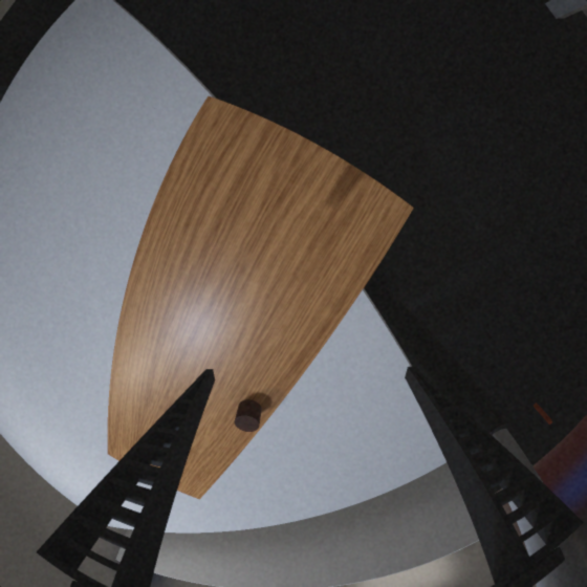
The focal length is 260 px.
Question: Between the spot at (143, 150) and the cylinder seen at (247, 415), how much farther out is the latter? Tell me briefly.
Answer: Something like 7.4 centimeters.

Question: I need to know: is the spot at (303, 177) nearer the camera than the spot at (474, 303) is? Write 1 for yes and 0 for no.
Answer: 1

Question: Estimate the true distance between the cylinder seen at (247, 415) and the spot at (497, 326). Answer in a sentence.
Answer: That's roughly 156.8 centimeters.

Question: The spot at (427, 270) and the spot at (94, 176): which is further from the camera? Tell me briefly.
Answer: Probably the spot at (427, 270).

Question: please estimate depth for the spot at (530, 341)
Answer in a sentence.
Answer: It's roughly 124.0 centimeters from the lens.

Question: What's the straight distance from the spot at (474, 303) over to the spot at (94, 176)? Tell me briefly.
Answer: 153.5 centimeters

Question: the depth at the spot at (497, 326)? Answer in a sentence.
Answer: The depth is 119.7 centimeters.

Question: What distance is there between the spot at (303, 177) and the spot at (427, 270)? Answer in a sentence.
Answer: The distance is about 106.7 centimeters.

